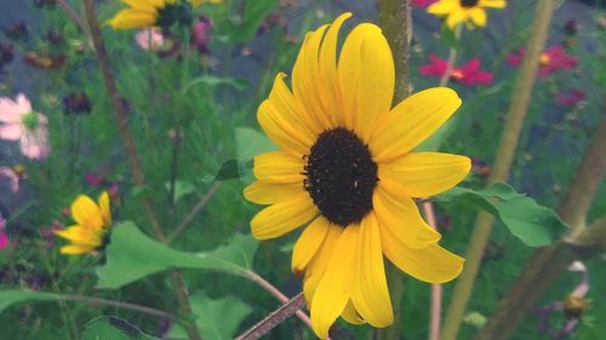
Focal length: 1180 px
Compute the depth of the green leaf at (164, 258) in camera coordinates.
30.3 cm
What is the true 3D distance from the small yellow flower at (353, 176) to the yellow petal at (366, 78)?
3.3 cm
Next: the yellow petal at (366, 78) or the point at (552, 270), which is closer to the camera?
The yellow petal at (366, 78)
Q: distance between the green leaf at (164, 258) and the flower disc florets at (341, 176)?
5.0 cm
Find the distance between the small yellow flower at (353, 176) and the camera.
29.9 cm
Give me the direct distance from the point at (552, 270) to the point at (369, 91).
9.6 cm
